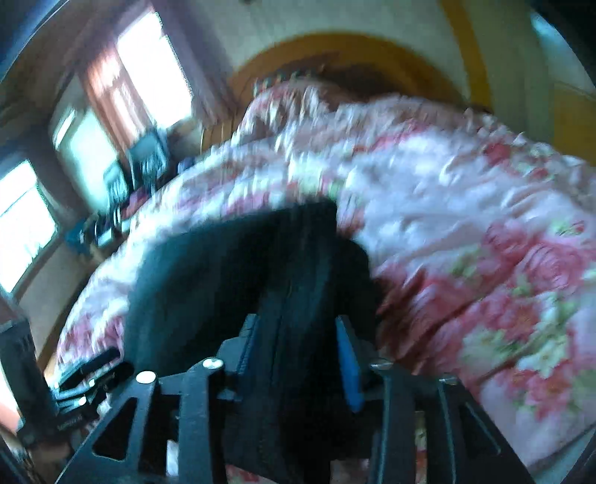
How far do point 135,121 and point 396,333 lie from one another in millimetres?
2654

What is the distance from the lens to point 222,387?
71mm

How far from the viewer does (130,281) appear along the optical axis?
39.6 cm

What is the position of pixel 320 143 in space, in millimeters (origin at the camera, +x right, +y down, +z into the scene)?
(72, -343, 611)

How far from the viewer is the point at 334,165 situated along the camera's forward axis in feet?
1.415

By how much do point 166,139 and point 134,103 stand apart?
0.606 meters

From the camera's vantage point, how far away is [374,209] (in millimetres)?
308

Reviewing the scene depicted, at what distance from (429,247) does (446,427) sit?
0.655ft

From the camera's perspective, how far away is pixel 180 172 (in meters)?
1.790

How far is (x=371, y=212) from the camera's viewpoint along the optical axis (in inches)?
12.08

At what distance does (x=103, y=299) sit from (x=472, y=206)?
0.691m

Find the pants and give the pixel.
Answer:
(298, 283)

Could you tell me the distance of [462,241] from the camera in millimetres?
193

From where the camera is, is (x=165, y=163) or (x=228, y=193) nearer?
(x=228, y=193)

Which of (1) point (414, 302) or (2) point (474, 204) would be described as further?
(2) point (474, 204)

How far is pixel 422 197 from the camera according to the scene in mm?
280

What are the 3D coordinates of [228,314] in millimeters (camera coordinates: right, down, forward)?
(-50, 40, 162)

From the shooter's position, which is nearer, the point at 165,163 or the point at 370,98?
the point at 370,98
